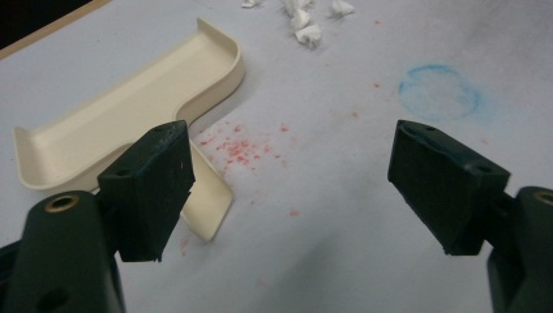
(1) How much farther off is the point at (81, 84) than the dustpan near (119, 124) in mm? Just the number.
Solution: 46
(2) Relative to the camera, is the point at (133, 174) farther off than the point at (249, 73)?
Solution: No
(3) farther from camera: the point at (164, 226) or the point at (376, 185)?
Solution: point at (376, 185)
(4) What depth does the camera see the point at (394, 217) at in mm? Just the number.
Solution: 140
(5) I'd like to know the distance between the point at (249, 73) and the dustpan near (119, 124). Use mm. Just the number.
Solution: 110
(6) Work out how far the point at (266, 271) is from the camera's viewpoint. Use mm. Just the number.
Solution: 138
